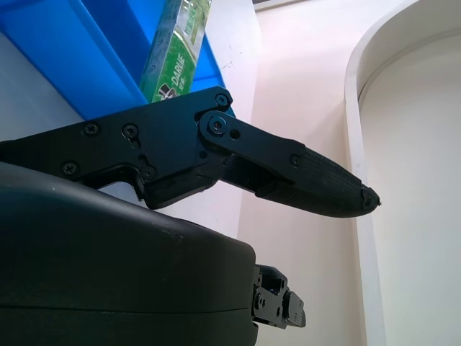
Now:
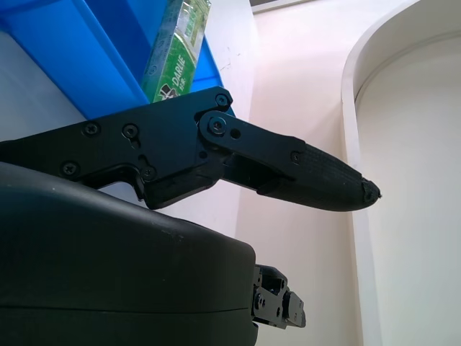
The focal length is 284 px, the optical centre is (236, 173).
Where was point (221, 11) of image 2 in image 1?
[223, 9]
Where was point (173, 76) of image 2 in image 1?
[173, 76]
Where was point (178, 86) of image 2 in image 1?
[178, 86]
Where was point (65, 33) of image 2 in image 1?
[60, 32]
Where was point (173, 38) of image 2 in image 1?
[172, 36]
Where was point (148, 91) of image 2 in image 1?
[146, 91]
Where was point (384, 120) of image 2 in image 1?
[387, 118]
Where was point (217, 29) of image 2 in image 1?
[218, 27]
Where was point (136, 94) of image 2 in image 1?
[134, 94]
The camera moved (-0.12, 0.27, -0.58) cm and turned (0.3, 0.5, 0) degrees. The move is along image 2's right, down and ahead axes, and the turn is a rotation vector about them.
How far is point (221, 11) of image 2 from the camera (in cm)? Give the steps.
Match in image 1: (223, 9)
Lens distortion: small
Corrected for the turn = (223, 9) rotated by (-0.3, -0.5, 0) degrees = (221, 11)
Shift in x = 221 - 221 = 0 px, too small to triangulate
Estimated depth ~ 58.1 cm
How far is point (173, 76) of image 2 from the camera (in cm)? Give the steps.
Match in image 1: (173, 76)
Lens distortion: small
Corrected for the turn = (173, 76) rotated by (-0.3, -0.5, 0) degrees = (171, 77)
Shift in x = 171 - 173 = -2 px, too small to triangulate
Estimated depth ~ 24.1 cm
